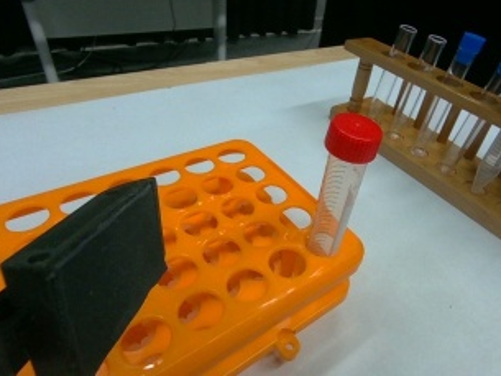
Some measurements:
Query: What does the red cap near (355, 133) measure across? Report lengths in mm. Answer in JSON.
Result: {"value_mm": 19}
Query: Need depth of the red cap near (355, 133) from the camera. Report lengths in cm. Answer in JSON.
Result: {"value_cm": 13.4}
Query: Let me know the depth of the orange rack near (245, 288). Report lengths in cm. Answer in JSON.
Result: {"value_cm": 16.3}
